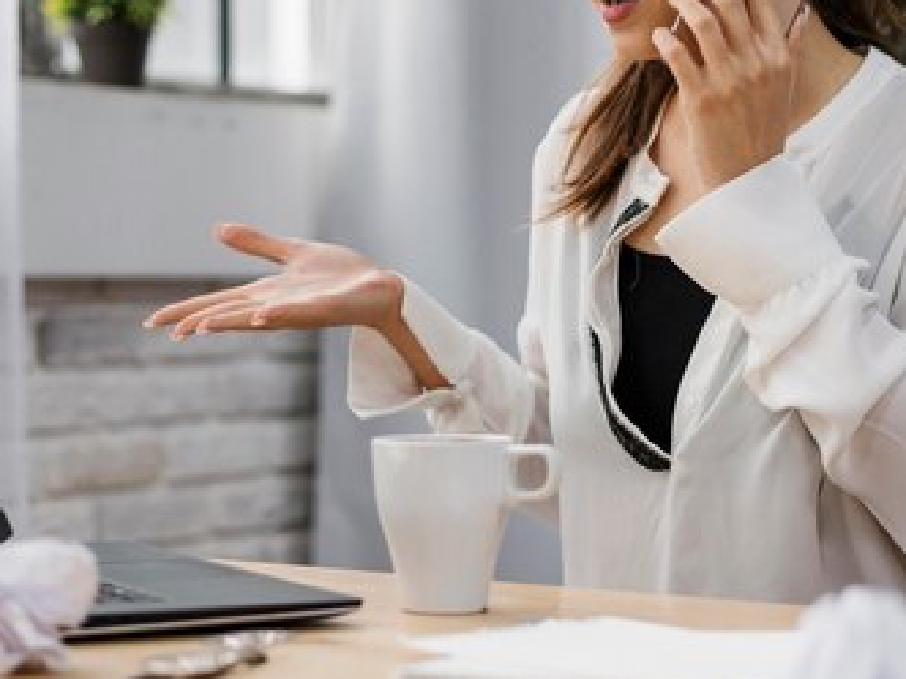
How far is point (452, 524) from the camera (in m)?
1.264
